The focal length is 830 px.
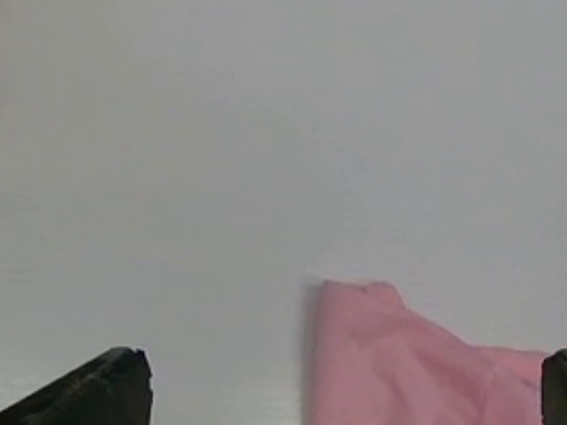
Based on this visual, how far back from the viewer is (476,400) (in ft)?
1.323

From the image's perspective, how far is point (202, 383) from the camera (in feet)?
1.235

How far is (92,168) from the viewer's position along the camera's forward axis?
1.304ft

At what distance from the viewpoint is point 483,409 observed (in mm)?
402

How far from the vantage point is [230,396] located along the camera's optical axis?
14.86 inches

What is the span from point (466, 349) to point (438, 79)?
6.03 inches

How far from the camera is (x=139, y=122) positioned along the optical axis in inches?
16.19

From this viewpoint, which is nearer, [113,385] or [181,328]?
[113,385]

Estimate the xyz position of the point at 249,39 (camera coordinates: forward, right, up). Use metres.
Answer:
(0.442, -0.016, 0.089)

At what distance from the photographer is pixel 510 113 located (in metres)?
0.470

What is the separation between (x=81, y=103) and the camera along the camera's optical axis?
407mm

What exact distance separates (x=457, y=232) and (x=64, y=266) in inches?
7.77

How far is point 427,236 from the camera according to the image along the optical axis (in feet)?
1.412

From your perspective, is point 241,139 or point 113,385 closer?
point 113,385

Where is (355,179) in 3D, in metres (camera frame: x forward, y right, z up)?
(0.431, 0.038, 0.017)

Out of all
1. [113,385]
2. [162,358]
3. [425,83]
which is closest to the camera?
[113,385]

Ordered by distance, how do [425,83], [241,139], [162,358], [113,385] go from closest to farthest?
[113,385], [162,358], [241,139], [425,83]

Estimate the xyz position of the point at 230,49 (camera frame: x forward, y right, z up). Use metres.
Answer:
(0.437, -0.026, 0.082)

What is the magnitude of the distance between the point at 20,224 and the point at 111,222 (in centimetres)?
3.9

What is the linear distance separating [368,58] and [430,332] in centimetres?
15.4

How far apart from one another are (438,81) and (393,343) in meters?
0.154

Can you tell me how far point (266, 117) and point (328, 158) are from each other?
0.037 metres

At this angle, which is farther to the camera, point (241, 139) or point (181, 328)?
point (241, 139)
